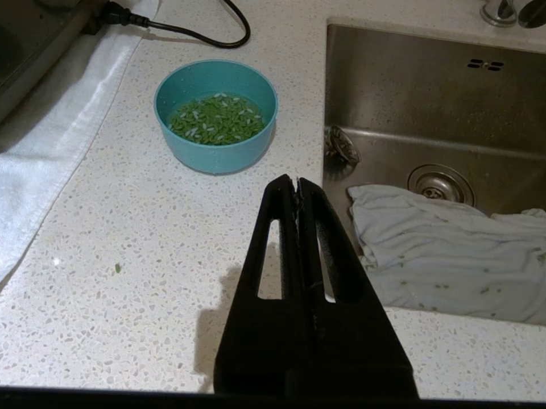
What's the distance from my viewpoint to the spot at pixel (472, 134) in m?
0.594
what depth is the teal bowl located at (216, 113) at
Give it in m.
0.349
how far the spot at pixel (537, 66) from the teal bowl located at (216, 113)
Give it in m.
0.442
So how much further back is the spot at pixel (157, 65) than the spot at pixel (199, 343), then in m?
0.141
